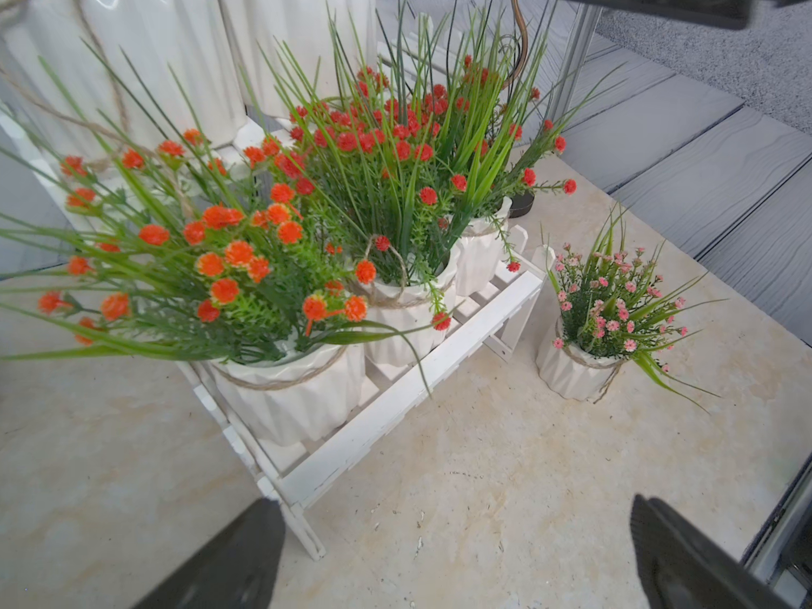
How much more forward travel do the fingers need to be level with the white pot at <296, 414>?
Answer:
Depth-wise, along the approach, the white pot at <296, 414> lies in front of the fingers by 3.9 in.
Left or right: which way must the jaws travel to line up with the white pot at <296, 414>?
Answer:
Aligning the TCP with the white pot at <296, 414> requires a shift to the left.
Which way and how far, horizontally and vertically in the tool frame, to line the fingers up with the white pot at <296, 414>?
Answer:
To center the white pot at <296, 414> on the tool axis, the gripper moves 3.4 in to the left and 2.5 in down.
